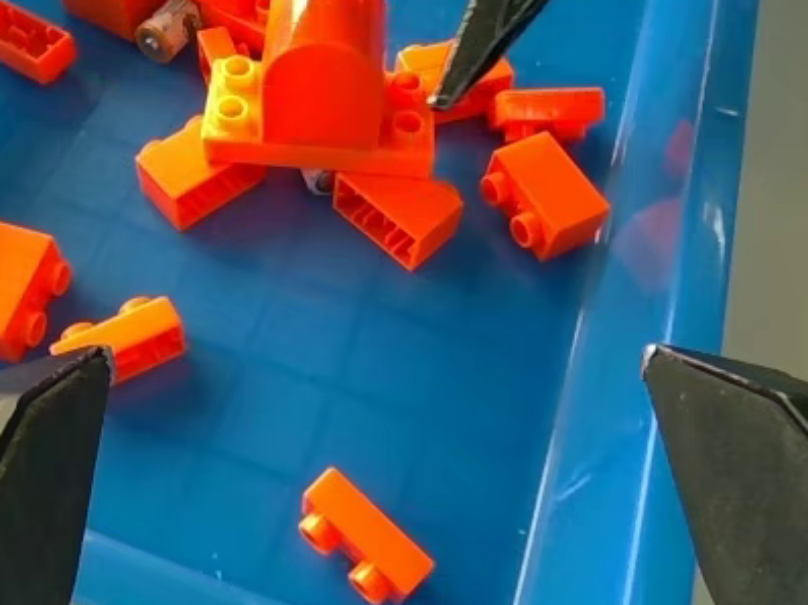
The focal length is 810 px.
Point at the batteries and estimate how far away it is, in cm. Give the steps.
Location: (165, 29)
Endpoints: (145, 54), (195, 4)
Size in the image = sqrt((195 - 145)^2 + (54 - 4)^2) = 71 px
True size ≈ 2.1 cm
Distance = focal length * true size / size in the image = 810 * 2.1 / 71 = 24.0 cm
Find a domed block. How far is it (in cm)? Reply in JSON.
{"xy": [327, 37], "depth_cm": 17.1}
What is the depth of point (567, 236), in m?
0.205
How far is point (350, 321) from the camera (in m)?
0.202
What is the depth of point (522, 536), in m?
0.179
